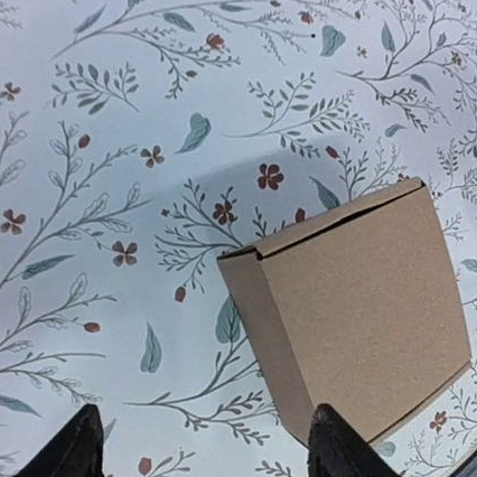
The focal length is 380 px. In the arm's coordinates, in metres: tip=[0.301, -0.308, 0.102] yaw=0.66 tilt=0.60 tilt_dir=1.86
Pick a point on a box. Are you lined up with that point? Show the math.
Box: pixel (347, 299)
Going straight down, the gripper lands at: (160, 353)
Error right in the image ≈ 0.073 m
Error up in the image ≈ 0.030 m
Image right, in the arm's axes = (cos(yaw), sin(yaw)) = (cos(0.66), sin(0.66)) = (0.790, 0.613)
Image up, in the arm's axes = (-sin(yaw), cos(yaw)) = (-0.613, 0.790)
Move = error right × image right + error up × image up = 0.073 × (0.790, 0.613) + 0.030 × (-0.613, 0.790) = (0.039, 0.068) m
New position = tip + move = (0.301, -0.308) + (0.039, 0.068) = (0.340, -0.240) m
Distance to move = √(0.039² + 0.068²) = 0.078 m
Lined up (within 0.02 m)? 0.078 ≥ 0.02, so no
